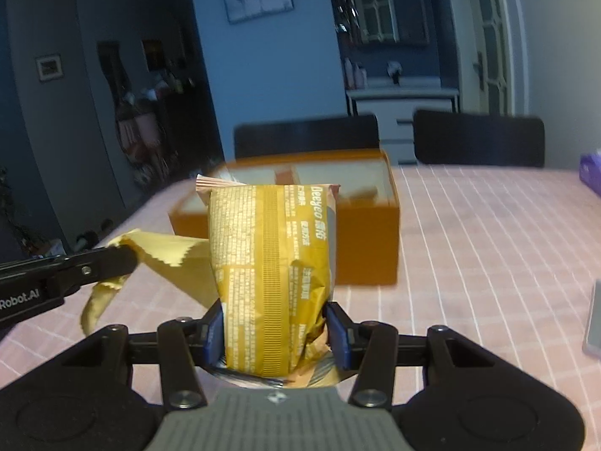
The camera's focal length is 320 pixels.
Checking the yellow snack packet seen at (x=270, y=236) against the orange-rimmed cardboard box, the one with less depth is the yellow snack packet.
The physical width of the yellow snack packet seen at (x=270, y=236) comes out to 5 cm.
